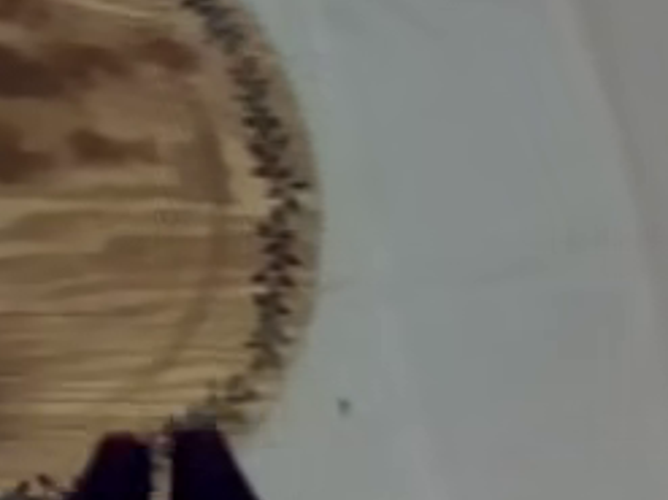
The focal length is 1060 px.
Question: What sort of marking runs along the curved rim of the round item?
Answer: a band of small dark specks

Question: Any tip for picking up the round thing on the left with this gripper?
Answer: grip it gently by its edge

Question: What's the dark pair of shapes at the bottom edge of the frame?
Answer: Those look like the gripper's own fingers.

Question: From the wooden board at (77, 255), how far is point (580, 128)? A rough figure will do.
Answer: 325 mm.

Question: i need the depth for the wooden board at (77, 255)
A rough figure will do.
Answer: 434 mm.

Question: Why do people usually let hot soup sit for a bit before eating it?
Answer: So it cools enough not to burn the mouth.

